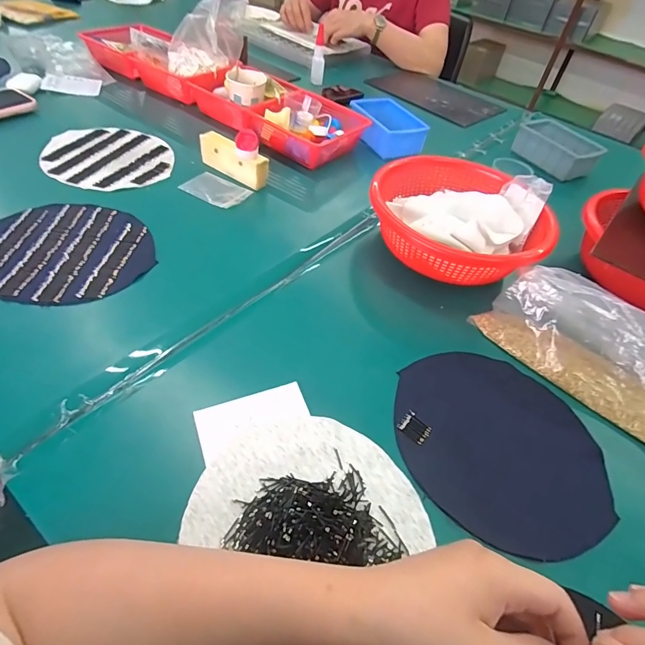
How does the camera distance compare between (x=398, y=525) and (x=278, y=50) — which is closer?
(x=398, y=525)

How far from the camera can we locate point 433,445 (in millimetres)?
361

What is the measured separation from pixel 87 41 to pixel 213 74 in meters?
0.307

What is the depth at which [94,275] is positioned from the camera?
455 millimetres

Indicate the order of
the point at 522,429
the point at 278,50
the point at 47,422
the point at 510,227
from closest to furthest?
1. the point at 47,422
2. the point at 522,429
3. the point at 510,227
4. the point at 278,50

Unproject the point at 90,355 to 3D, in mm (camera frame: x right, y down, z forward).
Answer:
(-225, 32, 392)

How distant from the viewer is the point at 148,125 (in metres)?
0.834

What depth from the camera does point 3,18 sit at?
39.60 inches

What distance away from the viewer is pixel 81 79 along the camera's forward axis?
2.674 feet

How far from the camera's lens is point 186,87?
76.3 centimetres

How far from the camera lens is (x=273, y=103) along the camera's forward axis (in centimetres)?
72.9

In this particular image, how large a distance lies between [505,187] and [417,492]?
1.424 ft

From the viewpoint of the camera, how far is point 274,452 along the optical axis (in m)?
0.338

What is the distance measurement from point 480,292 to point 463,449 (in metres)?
0.208

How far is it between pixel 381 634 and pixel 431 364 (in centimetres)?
26.4

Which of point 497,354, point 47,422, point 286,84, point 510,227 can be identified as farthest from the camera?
point 286,84

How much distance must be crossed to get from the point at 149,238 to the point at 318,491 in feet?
1.240

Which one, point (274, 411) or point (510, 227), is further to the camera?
point (510, 227)

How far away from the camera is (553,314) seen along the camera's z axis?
427mm

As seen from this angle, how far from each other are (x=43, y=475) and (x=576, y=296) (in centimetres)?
50.9

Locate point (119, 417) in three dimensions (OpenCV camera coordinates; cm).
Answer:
(-17.7, 8.2, 35.2)

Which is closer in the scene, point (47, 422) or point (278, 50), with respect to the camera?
point (47, 422)

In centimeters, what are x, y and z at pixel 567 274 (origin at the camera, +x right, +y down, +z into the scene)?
(27.3, -5.4, 44.9)
